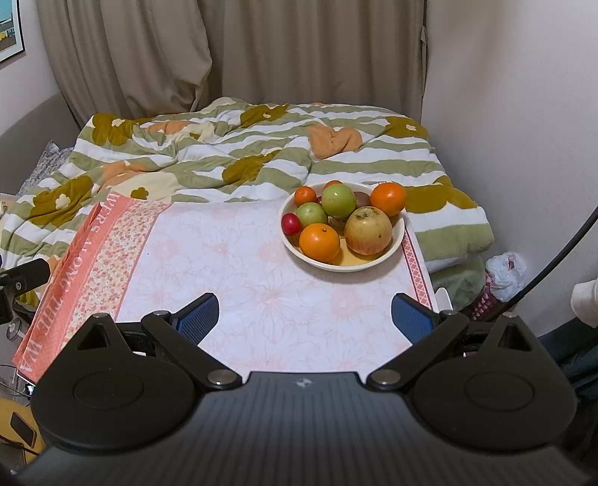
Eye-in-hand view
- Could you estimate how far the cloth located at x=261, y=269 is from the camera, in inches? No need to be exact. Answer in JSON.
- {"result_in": 16}
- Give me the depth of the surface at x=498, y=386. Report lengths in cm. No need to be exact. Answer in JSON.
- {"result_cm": 4}
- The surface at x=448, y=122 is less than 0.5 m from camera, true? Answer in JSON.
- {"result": false}
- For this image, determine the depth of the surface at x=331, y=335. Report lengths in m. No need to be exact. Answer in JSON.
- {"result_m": 0.34}
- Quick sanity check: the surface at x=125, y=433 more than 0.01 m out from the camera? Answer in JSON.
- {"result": true}
